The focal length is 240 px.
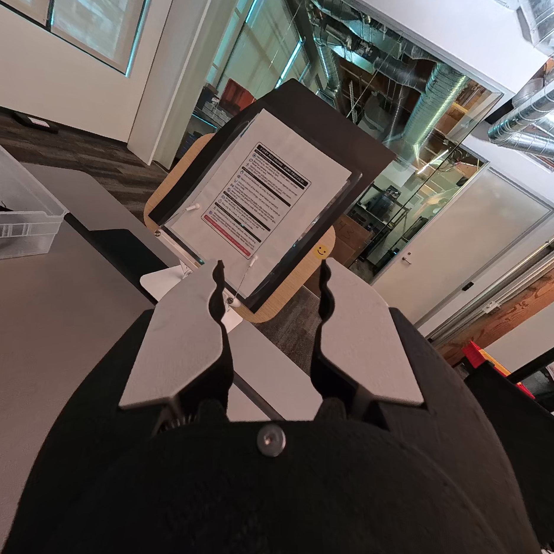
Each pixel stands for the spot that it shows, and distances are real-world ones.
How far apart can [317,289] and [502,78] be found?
2.38 meters

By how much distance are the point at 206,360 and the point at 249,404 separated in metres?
0.44

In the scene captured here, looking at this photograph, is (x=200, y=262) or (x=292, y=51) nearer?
(x=200, y=262)

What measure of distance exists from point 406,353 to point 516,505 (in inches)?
1.37

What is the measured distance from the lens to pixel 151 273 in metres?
0.56

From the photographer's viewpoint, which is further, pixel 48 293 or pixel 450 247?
pixel 450 247

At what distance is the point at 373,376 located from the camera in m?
0.07

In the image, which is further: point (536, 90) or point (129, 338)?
point (536, 90)

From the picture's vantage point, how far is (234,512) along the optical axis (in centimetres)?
4.1

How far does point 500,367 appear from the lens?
5.940 ft

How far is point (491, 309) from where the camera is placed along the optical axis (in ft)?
7.59

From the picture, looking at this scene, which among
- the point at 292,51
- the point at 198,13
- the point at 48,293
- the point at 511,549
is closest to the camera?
the point at 511,549

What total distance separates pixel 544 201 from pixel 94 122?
536.6cm

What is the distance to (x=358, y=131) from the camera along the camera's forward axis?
48.7 cm

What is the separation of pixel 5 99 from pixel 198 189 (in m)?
2.97

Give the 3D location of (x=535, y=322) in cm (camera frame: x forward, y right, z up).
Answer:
(362.4, 386.2, -67.5)

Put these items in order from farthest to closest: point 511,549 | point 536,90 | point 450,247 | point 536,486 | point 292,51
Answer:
point 292,51, point 450,247, point 536,90, point 536,486, point 511,549

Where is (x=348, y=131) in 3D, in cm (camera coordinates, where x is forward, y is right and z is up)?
(48.3, 14.5, 29.5)

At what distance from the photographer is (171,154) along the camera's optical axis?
10.768 ft

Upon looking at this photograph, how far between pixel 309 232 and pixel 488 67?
8.810 ft

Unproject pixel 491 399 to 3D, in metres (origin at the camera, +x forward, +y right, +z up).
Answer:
(0.656, 0.579, -0.330)

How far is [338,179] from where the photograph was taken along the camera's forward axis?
410 mm

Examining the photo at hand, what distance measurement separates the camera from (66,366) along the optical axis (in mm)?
329
